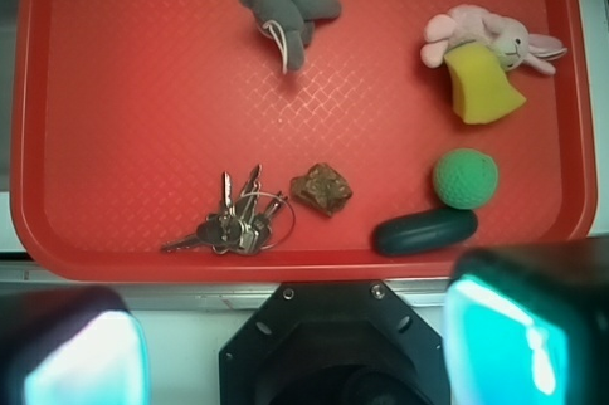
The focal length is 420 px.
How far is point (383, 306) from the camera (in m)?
0.279
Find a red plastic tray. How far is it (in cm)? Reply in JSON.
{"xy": [106, 45], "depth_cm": 31.2}
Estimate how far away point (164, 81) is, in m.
0.310
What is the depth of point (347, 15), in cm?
31.6
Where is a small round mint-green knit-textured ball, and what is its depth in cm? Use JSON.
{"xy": [466, 176], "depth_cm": 27.2}
